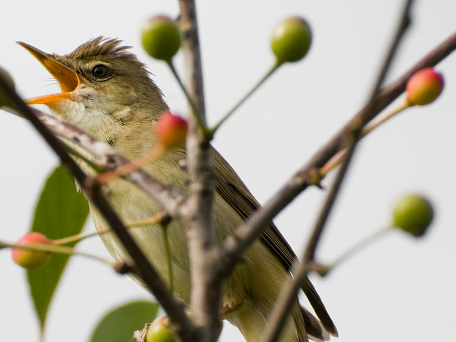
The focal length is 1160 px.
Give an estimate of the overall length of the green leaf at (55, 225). 3.7cm
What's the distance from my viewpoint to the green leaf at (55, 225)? 26.5cm
